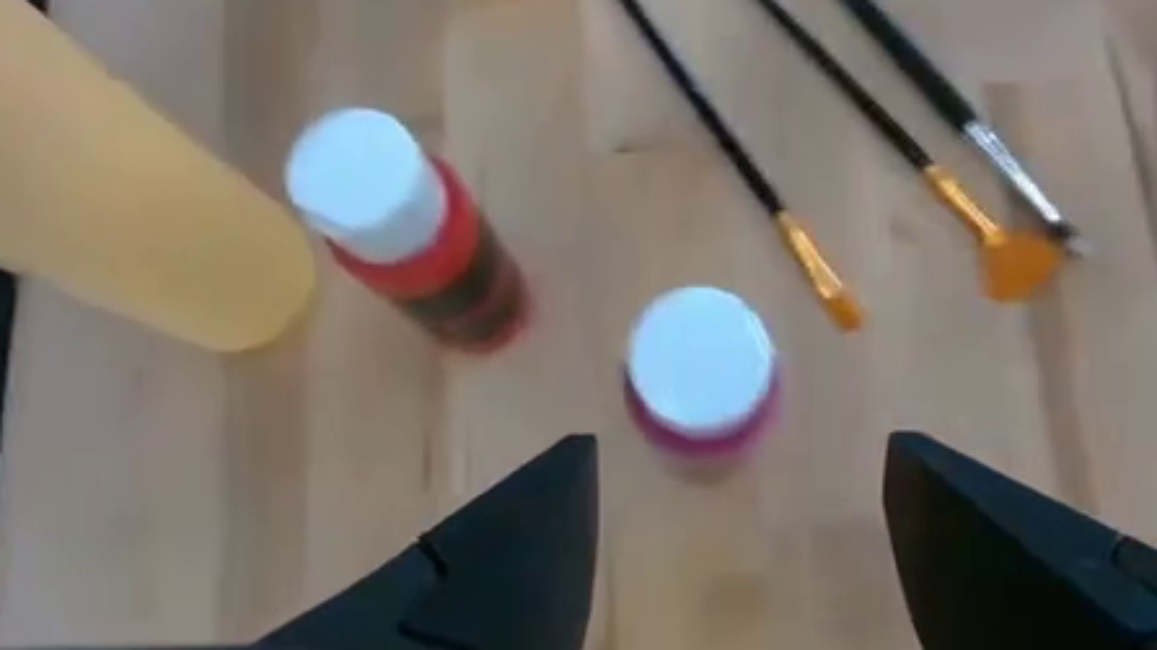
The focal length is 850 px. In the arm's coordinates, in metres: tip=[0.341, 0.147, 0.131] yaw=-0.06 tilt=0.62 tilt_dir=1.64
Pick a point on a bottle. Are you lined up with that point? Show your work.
Bottle: at (27, 169)
Where the gripper would land if it went straight down: (765, 521)
Gap right in the image ~ -0.139 m
Gap up in the image ~ 0.061 m
Image right, in the arm's axes = (cos(yaw), sin(yaw)) = (cos(-0.06), sin(-0.06)) = (0.998, -0.060)
Image up, in the arm's axes = (-sin(yaw), cos(yaw)) = (0.060, 0.998)
Move = gap right * image right + gap up * image up = -0.139 * (0.998, -0.060) + 0.061 * (0.060, 0.998) = (-0.135, 0.069) m
New position = tip + move = (0.341, 0.147) + (-0.135, 0.069) = (0.206, 0.216) m
Length of the move = sqrt((-0.135)**2 + 0.069**2) = 0.152 m
Lined up (within 0.02 m)? 0.152 >= 0.02, so no
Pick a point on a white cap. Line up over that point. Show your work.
White cap: at (361, 174)
Where the gripper would land if it went straight down: (765, 521)
Gap right in the image ~ -0.078 m
Gap up in the image ~ 0.063 m
Image right, in the arm's axes = (cos(yaw), sin(yaw)) = (cos(-0.06), sin(-0.06)) = (0.998, -0.060)
Image up, in the arm's axes = (-sin(yaw), cos(yaw)) = (0.060, 0.998)
Move = gap right * image right + gap up * image up = -0.078 * (0.998, -0.060) + 0.063 * (0.060, 0.998) = (-0.074, 0.068) m
New position = tip + move = (0.341, 0.147) + (-0.074, 0.068) = (0.267, 0.215) m
Length of the move = sqrt((-0.074)**2 + 0.068**2) = 0.100 m
Already lined up (within 0.02 m)? 0.100 >= 0.02, so no
